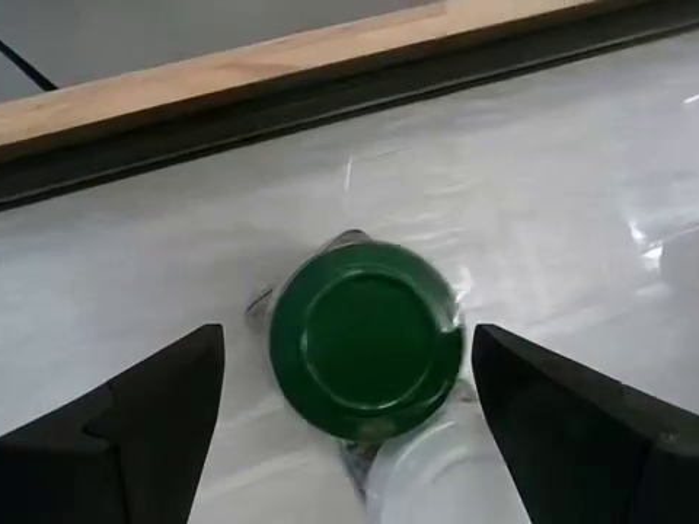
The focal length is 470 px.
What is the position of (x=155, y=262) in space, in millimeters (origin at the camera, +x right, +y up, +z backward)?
(-83, 0, -196)

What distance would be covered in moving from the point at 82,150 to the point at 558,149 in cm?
21.7

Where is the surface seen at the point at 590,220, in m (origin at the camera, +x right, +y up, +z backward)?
(0.116, 0.020, -0.239)

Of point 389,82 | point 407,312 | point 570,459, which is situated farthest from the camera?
point 389,82

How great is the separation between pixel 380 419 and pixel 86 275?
14.9cm

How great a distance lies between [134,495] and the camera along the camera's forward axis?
61 mm

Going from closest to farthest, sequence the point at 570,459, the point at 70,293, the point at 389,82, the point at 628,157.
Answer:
the point at 570,459 → the point at 70,293 → the point at 389,82 → the point at 628,157

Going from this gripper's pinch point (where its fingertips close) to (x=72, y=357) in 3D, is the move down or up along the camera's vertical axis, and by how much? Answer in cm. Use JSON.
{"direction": "down", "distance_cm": 2.0}

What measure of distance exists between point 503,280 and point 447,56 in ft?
0.348

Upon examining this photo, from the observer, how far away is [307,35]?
0.209 m

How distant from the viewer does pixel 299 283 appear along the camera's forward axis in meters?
0.105

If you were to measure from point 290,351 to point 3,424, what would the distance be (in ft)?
0.518

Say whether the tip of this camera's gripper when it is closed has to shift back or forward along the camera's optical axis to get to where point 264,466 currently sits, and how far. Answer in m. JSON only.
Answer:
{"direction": "forward", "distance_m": 0.090}

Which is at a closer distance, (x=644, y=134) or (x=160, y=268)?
(x=160, y=268)

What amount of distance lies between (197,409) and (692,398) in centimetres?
25.6

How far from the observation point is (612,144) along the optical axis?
0.799 ft

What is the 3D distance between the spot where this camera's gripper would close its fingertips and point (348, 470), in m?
0.121

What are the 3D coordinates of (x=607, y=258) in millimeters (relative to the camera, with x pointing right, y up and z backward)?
(125, 2, -239)

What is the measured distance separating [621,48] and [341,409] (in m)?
0.244

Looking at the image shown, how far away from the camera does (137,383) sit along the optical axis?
7.1cm

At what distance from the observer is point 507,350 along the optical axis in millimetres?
93

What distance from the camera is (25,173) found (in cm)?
18.0

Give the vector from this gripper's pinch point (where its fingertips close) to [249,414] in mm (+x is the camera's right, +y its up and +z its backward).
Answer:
(-44, -46, -90)

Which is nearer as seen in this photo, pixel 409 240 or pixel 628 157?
pixel 409 240

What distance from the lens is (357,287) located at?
0.103 meters

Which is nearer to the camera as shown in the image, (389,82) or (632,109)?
(389,82)

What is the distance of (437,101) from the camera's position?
226 millimetres
